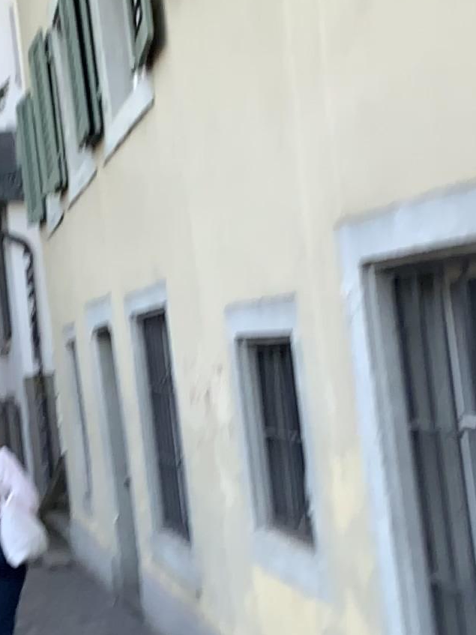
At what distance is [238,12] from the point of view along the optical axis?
4.24 metres

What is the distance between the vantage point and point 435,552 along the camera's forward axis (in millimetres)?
3289

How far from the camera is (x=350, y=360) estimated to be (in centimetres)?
347

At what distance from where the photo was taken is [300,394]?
3989 mm

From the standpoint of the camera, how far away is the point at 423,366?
10.9ft

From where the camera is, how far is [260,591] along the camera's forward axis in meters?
4.84

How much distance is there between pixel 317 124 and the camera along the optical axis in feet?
11.5

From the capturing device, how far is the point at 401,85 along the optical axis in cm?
287

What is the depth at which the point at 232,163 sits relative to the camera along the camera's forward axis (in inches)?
179

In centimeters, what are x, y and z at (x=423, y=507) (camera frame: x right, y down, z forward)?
(52, 53, 333)
